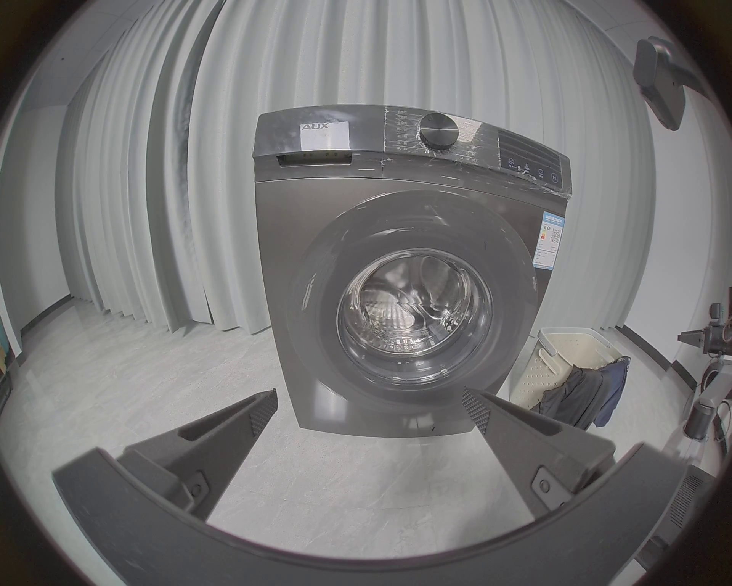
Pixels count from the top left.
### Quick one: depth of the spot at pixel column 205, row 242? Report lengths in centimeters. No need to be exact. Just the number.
81

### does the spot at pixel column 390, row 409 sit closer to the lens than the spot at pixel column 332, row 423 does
yes

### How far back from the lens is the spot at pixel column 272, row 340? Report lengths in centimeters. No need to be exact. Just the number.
101

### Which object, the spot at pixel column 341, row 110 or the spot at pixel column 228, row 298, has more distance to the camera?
spot at pixel column 228, row 298

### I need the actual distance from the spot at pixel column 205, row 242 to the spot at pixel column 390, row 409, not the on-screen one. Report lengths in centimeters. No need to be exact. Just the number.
108

